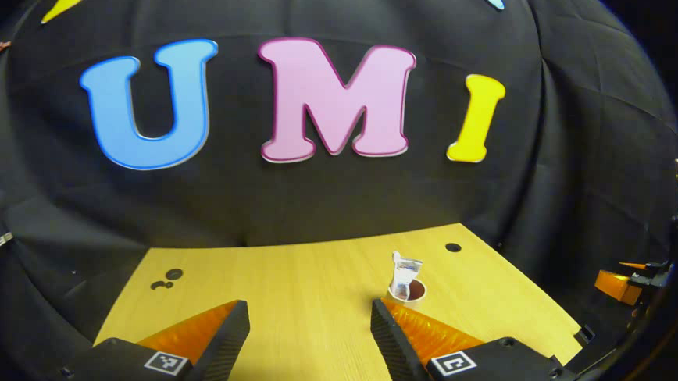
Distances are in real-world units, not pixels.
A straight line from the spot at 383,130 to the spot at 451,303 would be 502 mm long.
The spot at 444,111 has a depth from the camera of 585 mm.
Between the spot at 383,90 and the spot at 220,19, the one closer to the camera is the spot at 220,19.
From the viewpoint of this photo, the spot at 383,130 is 569 mm away.
